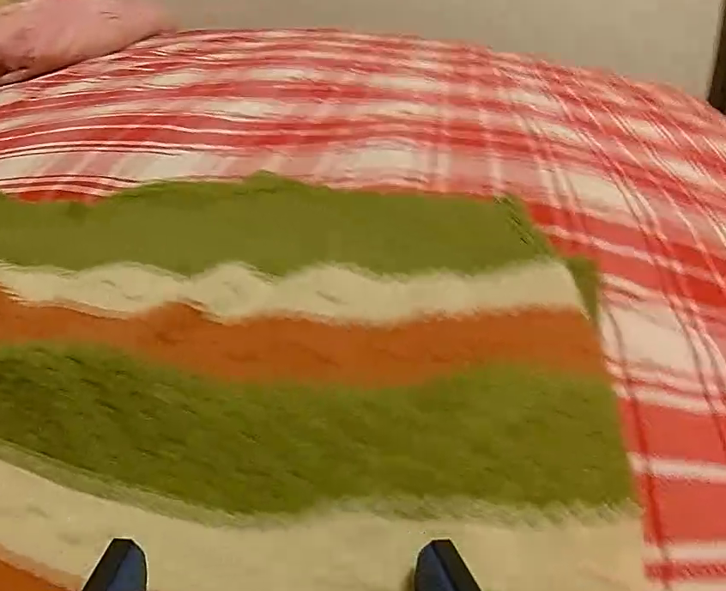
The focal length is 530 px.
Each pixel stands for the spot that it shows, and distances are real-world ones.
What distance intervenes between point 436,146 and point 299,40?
67.3 cm

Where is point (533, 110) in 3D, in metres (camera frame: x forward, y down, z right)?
(0.580, -0.225, 0.204)

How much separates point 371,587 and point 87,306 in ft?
0.522

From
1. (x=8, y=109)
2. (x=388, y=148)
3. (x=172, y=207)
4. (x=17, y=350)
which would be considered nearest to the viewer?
(x=17, y=350)

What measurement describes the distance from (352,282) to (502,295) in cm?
6.2

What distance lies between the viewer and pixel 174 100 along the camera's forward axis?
544 millimetres

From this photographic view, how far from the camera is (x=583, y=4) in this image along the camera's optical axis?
1.679 metres

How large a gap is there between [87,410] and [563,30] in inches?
83.04

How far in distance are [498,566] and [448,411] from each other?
0.052 metres

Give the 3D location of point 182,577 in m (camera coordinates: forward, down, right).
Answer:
(0.114, 0.070, -0.045)

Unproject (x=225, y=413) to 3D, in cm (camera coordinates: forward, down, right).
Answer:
(15.7, 3.6, -4.3)

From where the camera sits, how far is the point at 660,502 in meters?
0.157

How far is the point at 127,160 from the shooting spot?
15.56 inches

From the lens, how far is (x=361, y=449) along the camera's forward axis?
0.149 m

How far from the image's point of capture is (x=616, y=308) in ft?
0.831

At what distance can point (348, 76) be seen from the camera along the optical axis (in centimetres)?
65.2

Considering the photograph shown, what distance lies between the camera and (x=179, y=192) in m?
0.308

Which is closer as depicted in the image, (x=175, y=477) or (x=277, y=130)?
(x=175, y=477)

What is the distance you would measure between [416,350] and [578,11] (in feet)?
6.770

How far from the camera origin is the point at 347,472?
0.143m

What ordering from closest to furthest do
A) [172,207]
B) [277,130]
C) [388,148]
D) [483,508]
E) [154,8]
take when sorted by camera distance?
[483,508]
[172,207]
[388,148]
[277,130]
[154,8]

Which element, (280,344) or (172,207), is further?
(172,207)

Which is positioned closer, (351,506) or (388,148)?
(351,506)
